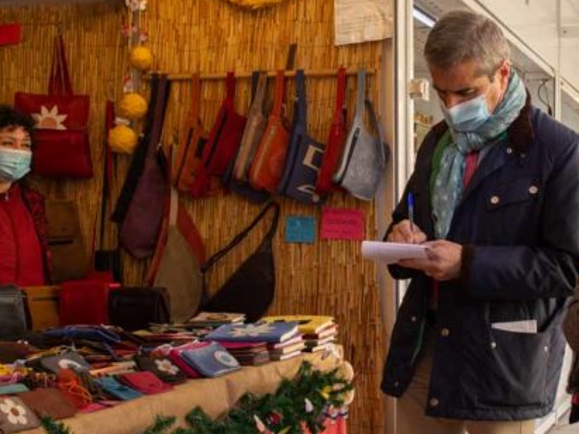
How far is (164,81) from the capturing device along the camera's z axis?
14.2 feet

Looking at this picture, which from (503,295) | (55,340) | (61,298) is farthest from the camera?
(61,298)

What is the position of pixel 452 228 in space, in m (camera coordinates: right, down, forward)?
(0.43, 0.03, 2.80)

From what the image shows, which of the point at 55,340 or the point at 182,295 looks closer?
the point at 55,340

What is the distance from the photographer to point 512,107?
2.74 m

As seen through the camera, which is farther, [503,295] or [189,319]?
[189,319]

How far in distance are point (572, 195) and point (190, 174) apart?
190 centimetres

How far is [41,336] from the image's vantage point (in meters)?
3.17

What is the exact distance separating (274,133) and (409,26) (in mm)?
684

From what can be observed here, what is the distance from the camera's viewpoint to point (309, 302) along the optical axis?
4.24 metres

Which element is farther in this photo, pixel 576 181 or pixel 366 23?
pixel 366 23

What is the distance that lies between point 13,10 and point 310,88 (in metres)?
1.36

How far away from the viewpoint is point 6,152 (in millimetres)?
3954

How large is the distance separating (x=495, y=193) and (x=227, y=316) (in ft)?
4.06

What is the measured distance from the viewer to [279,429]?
2942 millimetres

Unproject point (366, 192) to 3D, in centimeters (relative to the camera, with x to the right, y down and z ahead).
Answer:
(30, -9, 406)

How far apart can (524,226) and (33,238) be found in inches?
82.0

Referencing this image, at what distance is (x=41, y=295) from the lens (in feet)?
12.8

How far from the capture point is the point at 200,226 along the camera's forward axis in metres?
4.34

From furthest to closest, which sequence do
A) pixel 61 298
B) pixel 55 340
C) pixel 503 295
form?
pixel 61 298
pixel 55 340
pixel 503 295

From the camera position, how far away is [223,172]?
418 centimetres

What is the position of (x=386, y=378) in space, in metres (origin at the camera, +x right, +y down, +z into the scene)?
(0.26, 0.43, 2.83)

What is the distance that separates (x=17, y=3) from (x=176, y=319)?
1.56m
